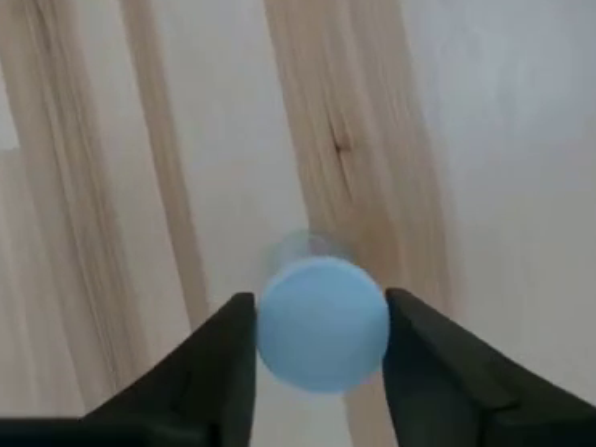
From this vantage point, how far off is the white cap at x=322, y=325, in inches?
3.7 in.
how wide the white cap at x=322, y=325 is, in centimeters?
2.4 cm.
